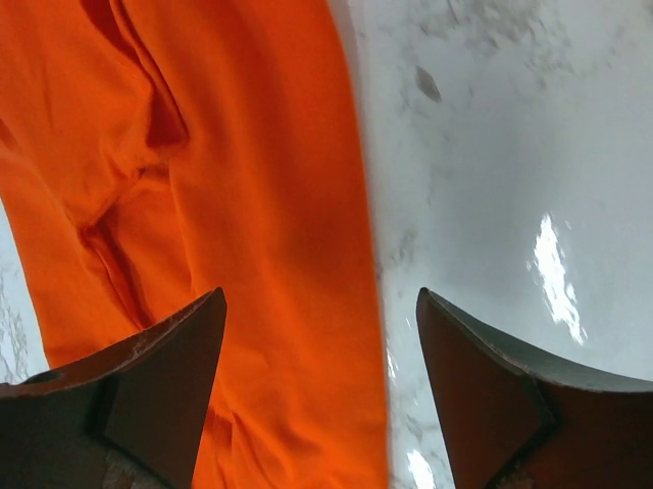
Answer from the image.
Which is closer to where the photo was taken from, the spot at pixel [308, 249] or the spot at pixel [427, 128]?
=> spot at pixel [427, 128]
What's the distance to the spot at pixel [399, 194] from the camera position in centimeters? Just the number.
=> 15.6
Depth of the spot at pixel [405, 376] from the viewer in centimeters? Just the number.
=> 17.7
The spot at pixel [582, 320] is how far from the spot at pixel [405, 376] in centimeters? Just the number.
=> 7.4
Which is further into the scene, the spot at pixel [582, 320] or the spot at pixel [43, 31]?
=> spot at pixel [43, 31]
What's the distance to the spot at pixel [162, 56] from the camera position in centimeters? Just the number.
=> 16.0
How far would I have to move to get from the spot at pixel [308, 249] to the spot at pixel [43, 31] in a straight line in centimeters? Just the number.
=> 15.7
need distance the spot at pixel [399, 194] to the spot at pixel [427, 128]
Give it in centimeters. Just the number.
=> 2.6
